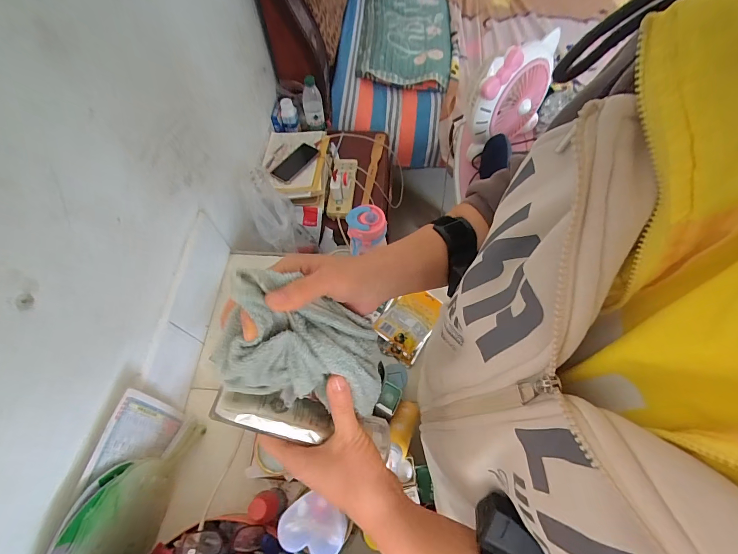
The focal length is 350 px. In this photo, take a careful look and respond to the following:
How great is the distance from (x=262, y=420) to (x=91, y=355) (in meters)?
0.376

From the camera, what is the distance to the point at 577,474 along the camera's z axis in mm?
171

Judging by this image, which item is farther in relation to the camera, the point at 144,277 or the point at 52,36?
the point at 144,277

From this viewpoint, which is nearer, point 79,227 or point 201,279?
point 79,227

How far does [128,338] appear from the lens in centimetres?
56.3

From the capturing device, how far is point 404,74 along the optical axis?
1298 millimetres

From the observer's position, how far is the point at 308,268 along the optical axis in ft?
0.994

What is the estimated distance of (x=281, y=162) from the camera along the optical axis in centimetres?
105.4

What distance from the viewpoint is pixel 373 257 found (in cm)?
32.3

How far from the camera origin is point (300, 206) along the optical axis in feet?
3.266

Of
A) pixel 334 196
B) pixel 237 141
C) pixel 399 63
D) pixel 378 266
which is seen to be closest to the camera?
pixel 378 266

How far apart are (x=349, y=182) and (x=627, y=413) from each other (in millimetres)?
953

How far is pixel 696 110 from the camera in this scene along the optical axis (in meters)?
0.122

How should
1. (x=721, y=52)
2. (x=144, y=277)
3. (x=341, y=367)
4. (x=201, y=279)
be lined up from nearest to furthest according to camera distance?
(x=721, y=52)
(x=341, y=367)
(x=144, y=277)
(x=201, y=279)

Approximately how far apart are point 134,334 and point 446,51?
4.650ft

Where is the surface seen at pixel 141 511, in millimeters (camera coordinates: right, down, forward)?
(-365, 376, 555)

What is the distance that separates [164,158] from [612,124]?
2.324 ft

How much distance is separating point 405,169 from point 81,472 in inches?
49.56

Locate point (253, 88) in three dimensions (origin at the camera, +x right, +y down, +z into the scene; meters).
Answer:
(-0.332, -0.544, 0.995)

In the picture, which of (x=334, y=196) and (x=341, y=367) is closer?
(x=341, y=367)

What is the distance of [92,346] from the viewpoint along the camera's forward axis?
50.4cm

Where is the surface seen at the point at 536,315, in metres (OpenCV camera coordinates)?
(0.093, 0.021, 0.192)

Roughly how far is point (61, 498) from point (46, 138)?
0.458 metres
